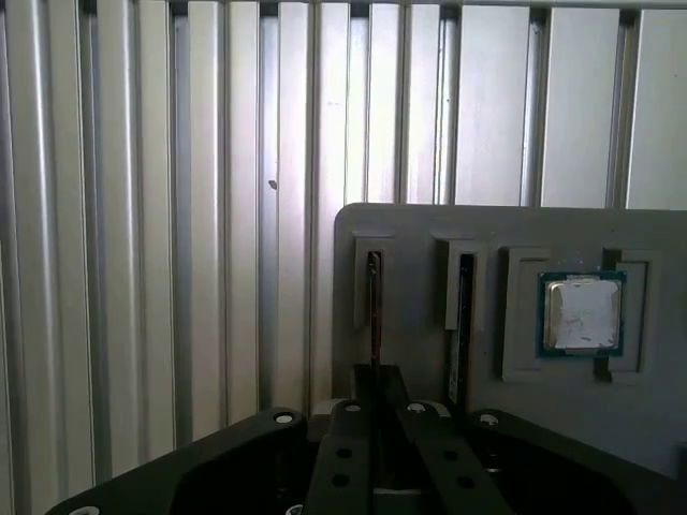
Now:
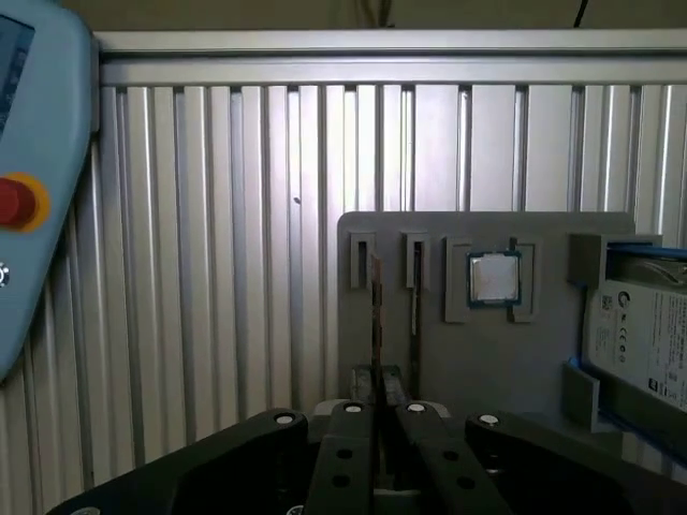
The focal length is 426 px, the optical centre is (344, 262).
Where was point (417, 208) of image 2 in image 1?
[458, 197]
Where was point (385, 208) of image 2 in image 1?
[410, 197]
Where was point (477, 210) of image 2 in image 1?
[554, 205]
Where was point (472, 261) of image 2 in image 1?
[550, 286]
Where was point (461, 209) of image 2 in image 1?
[526, 201]
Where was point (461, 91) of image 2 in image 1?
[531, 20]
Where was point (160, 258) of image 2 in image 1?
[60, 268]
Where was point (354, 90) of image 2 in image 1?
[366, 14]
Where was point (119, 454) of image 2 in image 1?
out of view
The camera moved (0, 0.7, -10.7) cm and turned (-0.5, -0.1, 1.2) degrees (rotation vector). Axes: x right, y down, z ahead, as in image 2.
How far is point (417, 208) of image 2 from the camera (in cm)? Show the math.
Match in image 1: (458, 197)
Lens distortion: small
With the camera's turn undone = (458, 197) rotated by (0.5, 0.1, -1.2) degrees = (458, 191)
Parallax in x = 458 - 417 = 41 px
Pixels from centre = 458 - 344 = 114 px
Depth = (focal length * move right - pixels from centre * move ahead) / parallax = (426 * 0 - 114 * (-10.7)) / 41 = (0 - (-1219.8)) / 41 = 1219.8 / 41 = 29.8 cm
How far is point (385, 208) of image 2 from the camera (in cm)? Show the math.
Match in image 1: (410, 197)
Lens distortion: small
With the camera's turn undone = (410, 197) rotated by (0.5, 0.1, -1.2) degrees = (409, 192)
Parallax in x = 409 - 385 = 24 px
Pixels from centre = 409 - 344 = 65 px
Depth = (focal length * move right - pixels from centre * move ahead) / parallax = (426 * 0 - 65 * (-10.7)) / 24 = (0 - (-695.5)) / 24 = 695.5 / 24 = 29.0 cm
